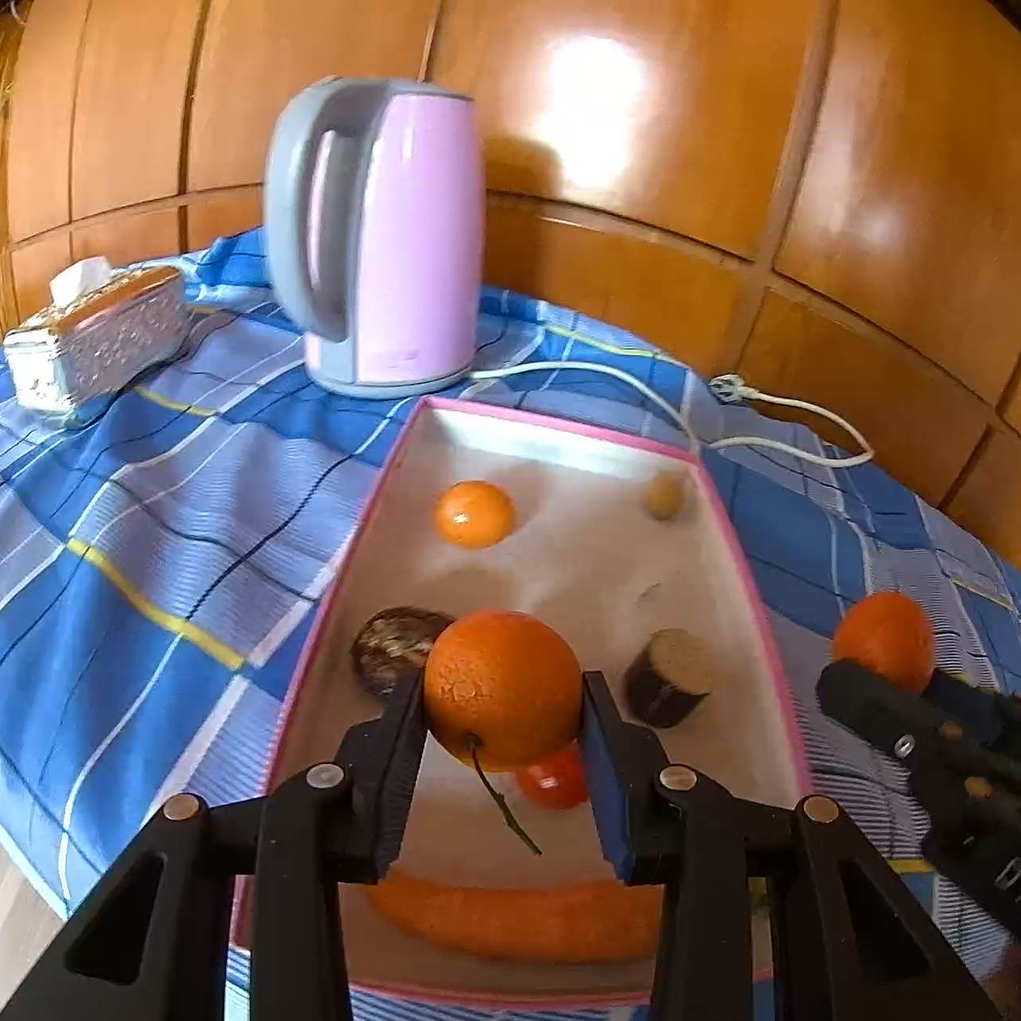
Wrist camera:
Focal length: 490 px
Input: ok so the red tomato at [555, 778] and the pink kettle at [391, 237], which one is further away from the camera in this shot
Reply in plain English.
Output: In terms of distance to the camera, between the red tomato at [555, 778] and the pink kettle at [391, 237] the larger belongs to the pink kettle.
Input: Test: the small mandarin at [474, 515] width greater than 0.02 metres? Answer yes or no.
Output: Yes.
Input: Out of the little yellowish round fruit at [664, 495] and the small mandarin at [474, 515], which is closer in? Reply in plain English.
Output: The little yellowish round fruit at [664, 495] and the small mandarin at [474, 515] differ in depth, and the closer of them is the small mandarin.
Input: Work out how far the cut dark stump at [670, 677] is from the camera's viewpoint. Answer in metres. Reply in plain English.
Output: The cut dark stump at [670, 677] lies at roughly 0.176 metres from the camera.
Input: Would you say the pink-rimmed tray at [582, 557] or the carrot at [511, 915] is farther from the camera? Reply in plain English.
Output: For the pink-rimmed tray at [582, 557] versus the carrot at [511, 915], the deeper object is the pink-rimmed tray.
